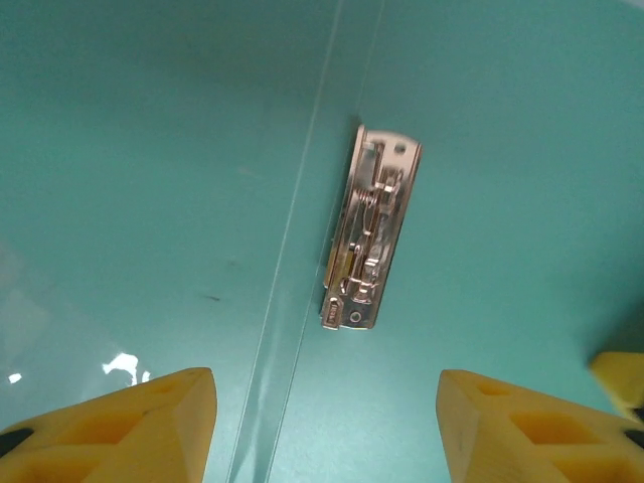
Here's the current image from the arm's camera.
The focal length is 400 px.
Which sits closer to the camera, the point at (417, 260) or the point at (499, 416), in this frame?
a: the point at (417, 260)
b: the point at (499, 416)
Answer: b
Which sits closer to the camera, the point at (20, 162) or the point at (552, 247), in this frame?
a: the point at (552, 247)
b: the point at (20, 162)
Answer: b
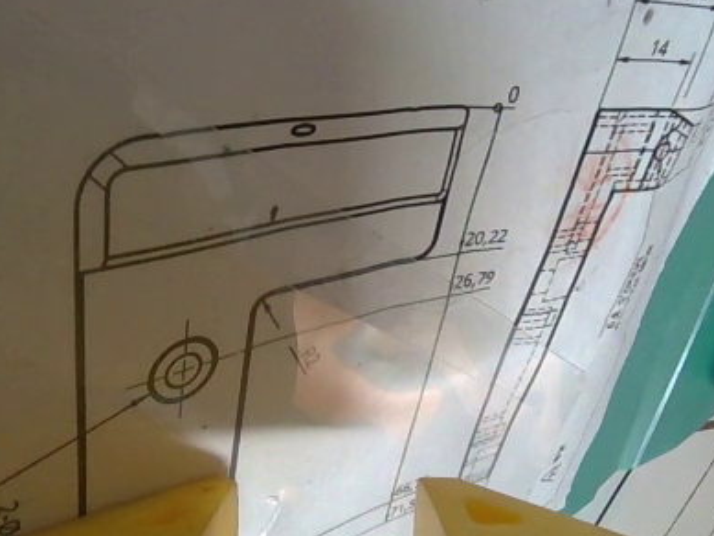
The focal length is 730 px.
Which sits closer to the camera, the point at (2, 210) or the point at (483, 454), in this frame?
a: the point at (483, 454)
b: the point at (2, 210)
Answer: b
Which sits closer to the camera, the point at (263, 221) or the point at (479, 469), in this frame?
a: the point at (479, 469)
b: the point at (263, 221)
Answer: b
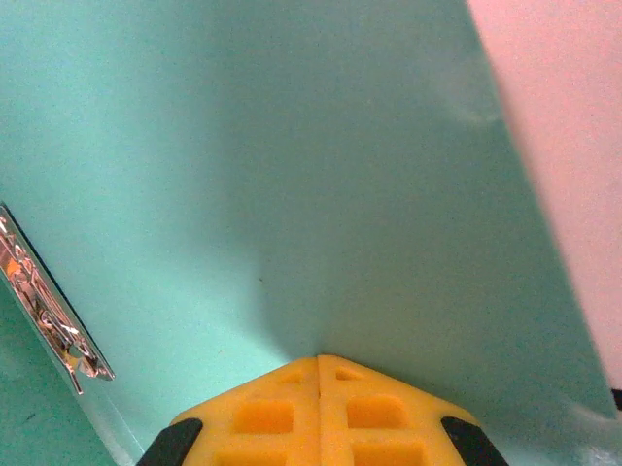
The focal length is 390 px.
Which sits closer to the camera, the point at (99, 196) or the point at (183, 191), in this frame?
a: the point at (99, 196)
b: the point at (183, 191)
Answer: b
Which sits closer to the camera, the point at (128, 395) or the point at (415, 351), in this frame?
a: the point at (128, 395)
b: the point at (415, 351)
Answer: b
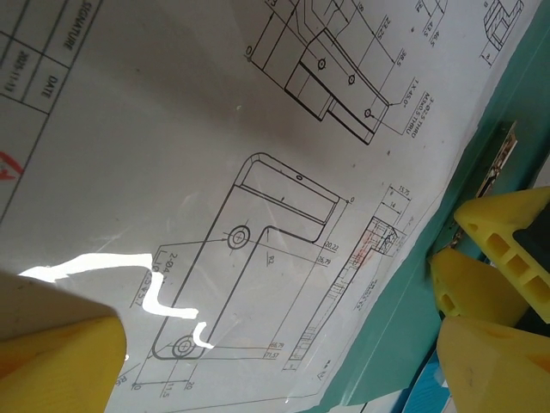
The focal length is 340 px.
Which sits closer to the camera, the point at (379, 14) or the point at (475, 251), in this frame?
a: the point at (475, 251)
b: the point at (379, 14)
Answer: b
Which sits closer to the camera, the point at (431, 141) or the point at (104, 15), in this frame?
a: the point at (104, 15)
b: the point at (431, 141)
Answer: a
